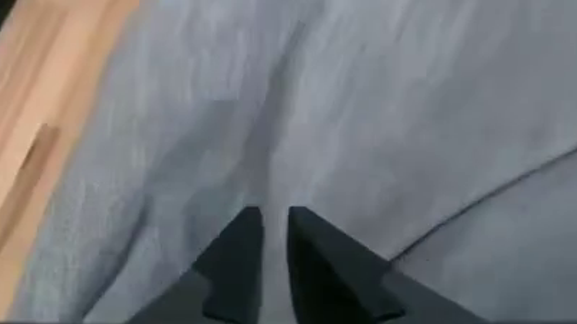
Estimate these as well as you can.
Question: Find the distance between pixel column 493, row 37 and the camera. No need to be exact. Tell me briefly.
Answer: About 0.15 m from the camera.

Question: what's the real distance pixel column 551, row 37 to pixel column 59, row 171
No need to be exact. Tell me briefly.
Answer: Just about 0.19 m.

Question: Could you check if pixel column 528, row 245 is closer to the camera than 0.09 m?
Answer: no

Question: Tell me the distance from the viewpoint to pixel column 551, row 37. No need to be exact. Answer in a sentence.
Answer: It's about 0.15 m away.

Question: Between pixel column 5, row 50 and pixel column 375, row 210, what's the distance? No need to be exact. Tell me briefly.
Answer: About 0.21 m, straight-line.

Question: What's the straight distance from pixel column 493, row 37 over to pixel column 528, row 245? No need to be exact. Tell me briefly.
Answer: About 0.07 m, straight-line.

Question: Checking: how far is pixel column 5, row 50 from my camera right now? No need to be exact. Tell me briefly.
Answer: Estimated at 0.23 m.

